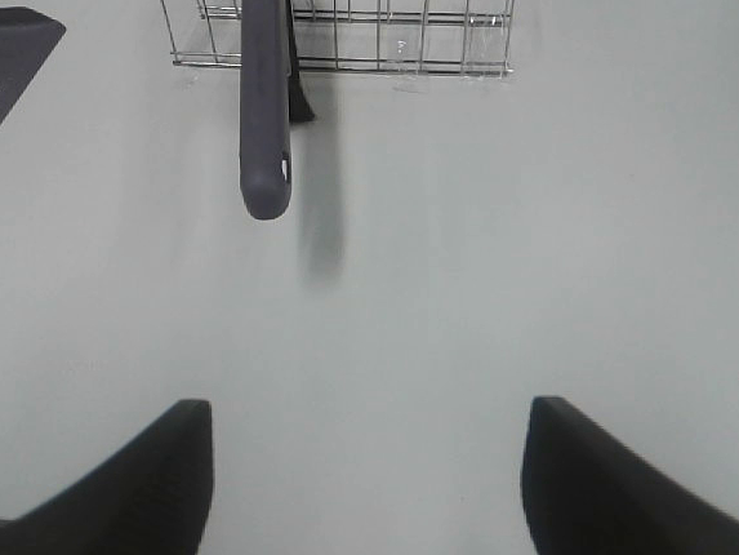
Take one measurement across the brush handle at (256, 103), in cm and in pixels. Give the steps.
Physical span ≈ 2.7 cm
Edges: (240, 103), (286, 103)
Span in the image = 286 - 240 = 46 px
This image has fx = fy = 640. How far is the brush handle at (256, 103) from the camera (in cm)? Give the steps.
Distance = focal length × physical span / span in the image = 640 × 2.7 / 46 = 37.6 cm
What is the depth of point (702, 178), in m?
0.48
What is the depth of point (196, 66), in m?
0.59
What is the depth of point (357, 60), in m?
0.58
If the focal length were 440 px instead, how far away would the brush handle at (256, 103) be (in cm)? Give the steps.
Distance = focal length × physical span / span in the image = 440 × 2.7 / 46 = 25.8 cm
